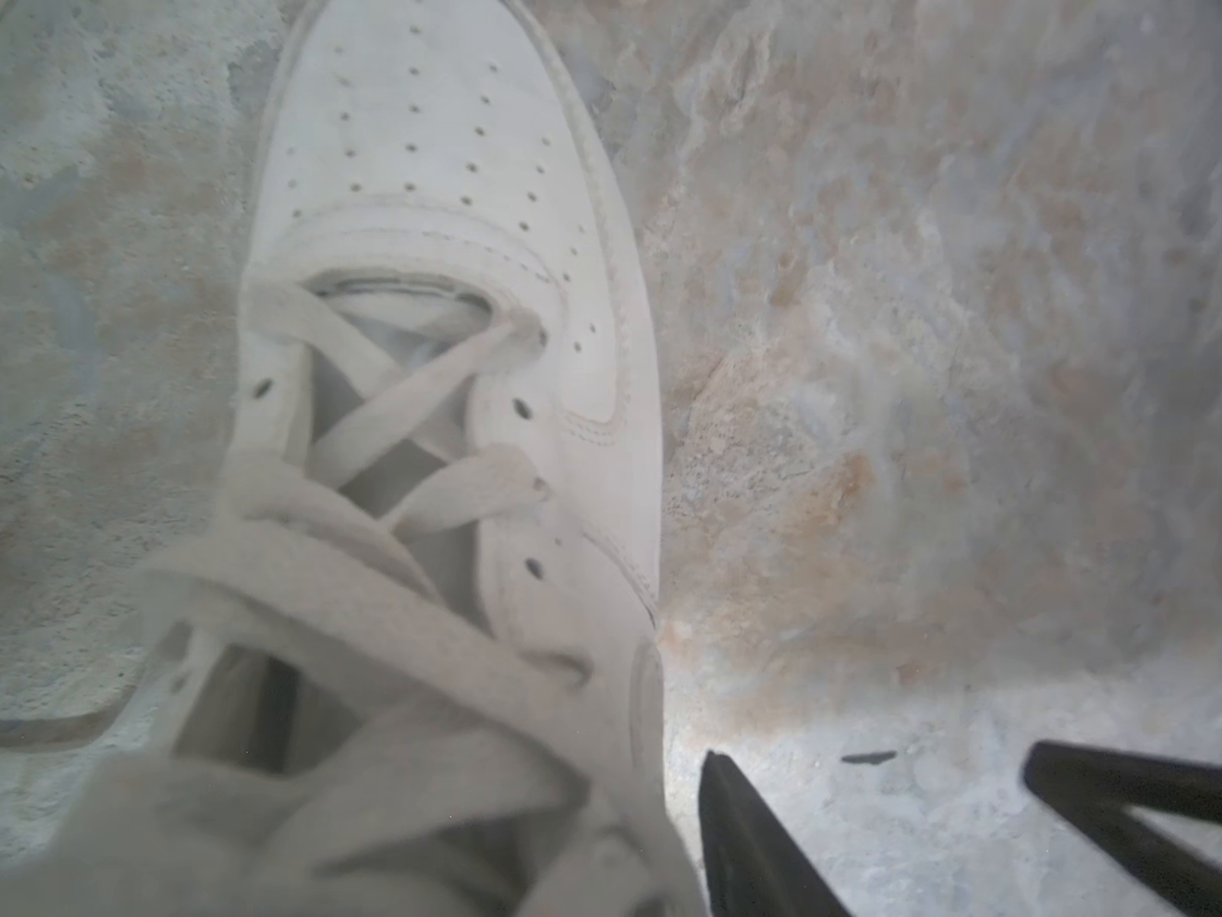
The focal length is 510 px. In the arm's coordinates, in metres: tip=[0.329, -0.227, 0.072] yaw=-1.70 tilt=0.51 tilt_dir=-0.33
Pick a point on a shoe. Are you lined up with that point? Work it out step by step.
Shoe: pixel (396, 399)
Spot straight below the gripper: (564, 670)
Gap right in the picture ≈ -0.035 m
Gap up in the picture ≈ 0.064 m
Picture right, in the arm's axes = (cos(yaw), sin(yaw)) = (cos(-1.70), sin(-1.70)) = (-0.129, -0.992)
Picture up, in the arm's axes = (-sin(yaw), cos(yaw)) = (0.992, -0.129)
Move = gap right × picture right + gap up × picture up = -0.035 × (-0.129, -0.992) + 0.064 × (0.992, -0.129) = (0.068, 0.026) m
Target = tip + move = (0.329, -0.227) + (0.068, 0.026) = (0.397, -0.201) m
Distance to move = √(0.068² + 0.026²) = 0.073 m
Lined up (within 0.02 m)? 0.073 ≥ 0.02, so no
